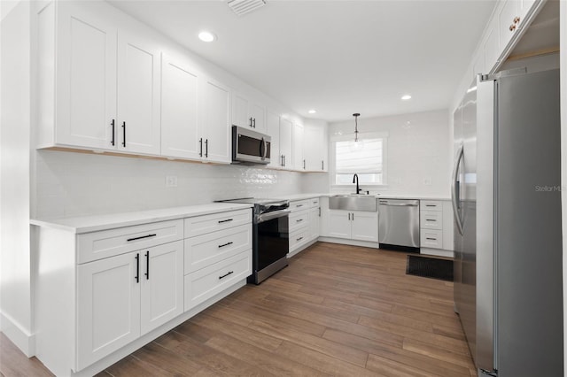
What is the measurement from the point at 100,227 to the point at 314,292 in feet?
6.68

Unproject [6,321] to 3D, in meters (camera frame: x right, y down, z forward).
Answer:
(-2.04, 0.98, 1.91)

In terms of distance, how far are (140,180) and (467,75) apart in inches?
146

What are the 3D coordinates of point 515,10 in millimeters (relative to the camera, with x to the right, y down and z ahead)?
(1431, -1103, 1601)

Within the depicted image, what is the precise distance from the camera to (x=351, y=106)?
4.43 meters

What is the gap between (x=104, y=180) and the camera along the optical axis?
2100 millimetres

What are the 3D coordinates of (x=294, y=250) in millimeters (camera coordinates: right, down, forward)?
(168, 934, 3930)

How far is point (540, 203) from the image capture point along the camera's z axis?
1304mm

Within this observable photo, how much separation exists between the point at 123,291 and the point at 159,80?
5.59 feet

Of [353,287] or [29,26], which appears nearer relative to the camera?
[29,26]

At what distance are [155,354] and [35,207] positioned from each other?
1260 millimetres

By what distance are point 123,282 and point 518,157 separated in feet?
7.75

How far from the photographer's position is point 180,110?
2451 mm

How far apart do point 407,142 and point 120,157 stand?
468cm

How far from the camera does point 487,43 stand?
7.16 ft

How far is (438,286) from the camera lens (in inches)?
113

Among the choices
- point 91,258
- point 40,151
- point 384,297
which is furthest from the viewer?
point 384,297

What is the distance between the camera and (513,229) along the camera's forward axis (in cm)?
134

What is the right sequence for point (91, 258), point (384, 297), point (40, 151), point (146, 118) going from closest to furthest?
point (91, 258), point (40, 151), point (146, 118), point (384, 297)

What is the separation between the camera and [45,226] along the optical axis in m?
1.58

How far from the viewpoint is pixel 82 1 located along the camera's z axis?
1.74 metres

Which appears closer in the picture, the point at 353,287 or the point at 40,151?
the point at 40,151

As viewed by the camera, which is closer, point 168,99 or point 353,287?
point 168,99
